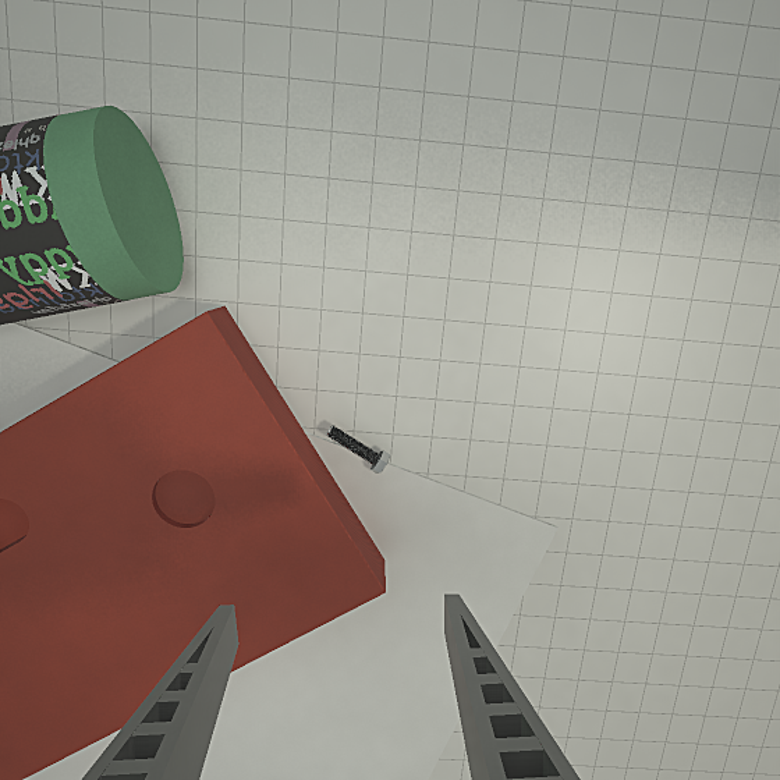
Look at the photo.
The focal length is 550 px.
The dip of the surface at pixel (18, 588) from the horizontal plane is 0 degrees.
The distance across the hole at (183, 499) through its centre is 2.5 centimeters.
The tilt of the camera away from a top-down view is 13 degrees.
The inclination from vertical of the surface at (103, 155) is 0 degrees.
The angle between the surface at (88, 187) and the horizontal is 4 degrees.
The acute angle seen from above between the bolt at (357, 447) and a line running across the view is 34 degrees.
